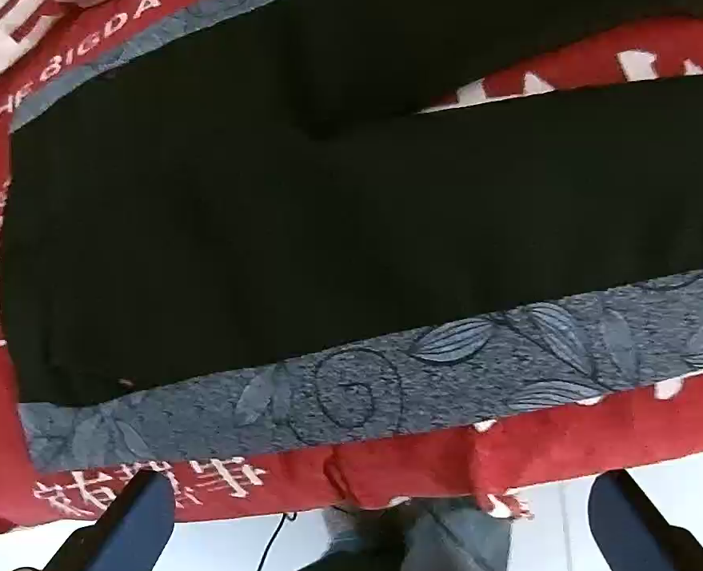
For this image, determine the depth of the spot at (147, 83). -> 350 mm
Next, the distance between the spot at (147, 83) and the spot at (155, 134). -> 57 mm
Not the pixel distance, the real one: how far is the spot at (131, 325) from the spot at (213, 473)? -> 124 mm
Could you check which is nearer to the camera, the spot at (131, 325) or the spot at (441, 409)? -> The spot at (441, 409)
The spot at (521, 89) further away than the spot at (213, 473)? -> No
